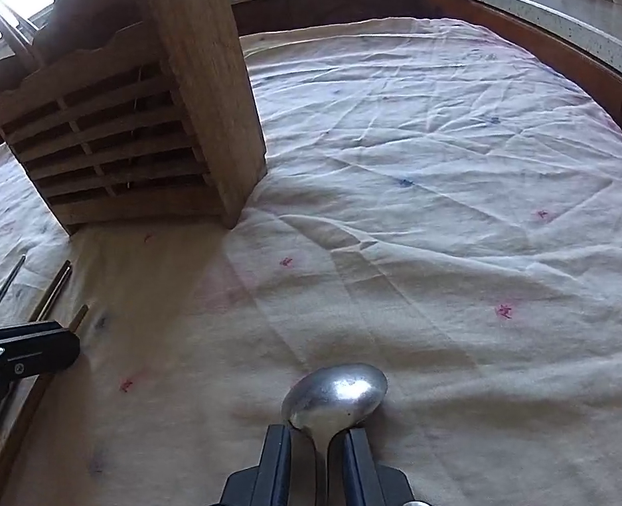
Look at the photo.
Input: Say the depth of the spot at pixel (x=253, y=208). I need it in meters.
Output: 0.224 meters
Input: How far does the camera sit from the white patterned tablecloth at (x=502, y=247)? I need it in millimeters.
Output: 168 millimeters
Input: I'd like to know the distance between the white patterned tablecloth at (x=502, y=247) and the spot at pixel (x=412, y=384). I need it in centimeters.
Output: 7.9 centimeters
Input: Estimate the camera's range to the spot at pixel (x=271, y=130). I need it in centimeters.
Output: 29.2 centimeters
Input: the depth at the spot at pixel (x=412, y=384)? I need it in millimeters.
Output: 130 millimeters
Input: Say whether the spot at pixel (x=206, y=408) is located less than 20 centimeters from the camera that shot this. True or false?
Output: true
